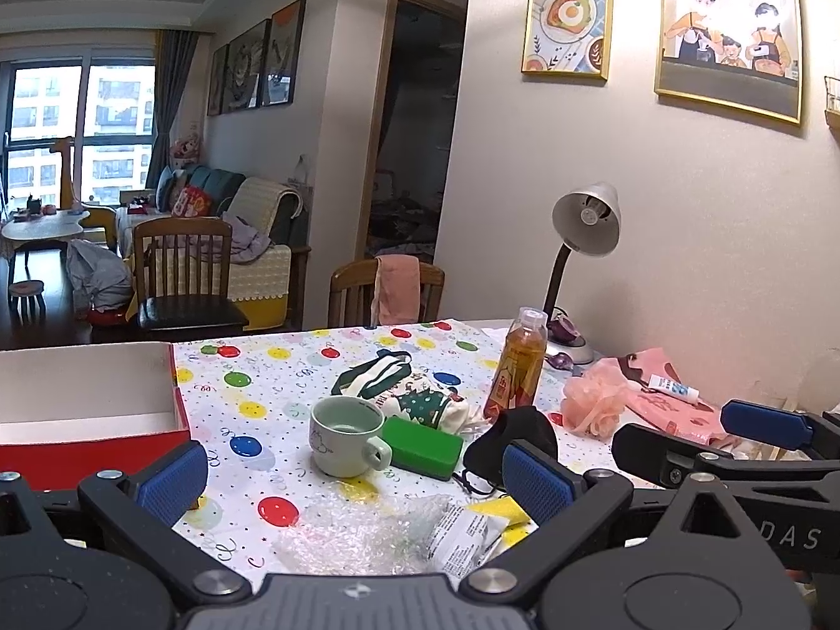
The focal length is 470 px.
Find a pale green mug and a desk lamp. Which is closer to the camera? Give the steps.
Pale green mug: at (355, 416), depth ≈ 58.9 cm
Desk lamp: at (584, 216), depth ≈ 81.1 cm
Depths: 58.9 < 81.1
Closer: pale green mug
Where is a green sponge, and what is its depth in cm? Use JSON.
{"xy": [424, 450], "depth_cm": 57.1}
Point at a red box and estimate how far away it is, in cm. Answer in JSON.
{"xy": [57, 416], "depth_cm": 54.7}
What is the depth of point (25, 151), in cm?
378.0
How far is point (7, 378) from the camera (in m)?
0.497
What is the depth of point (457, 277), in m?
1.545
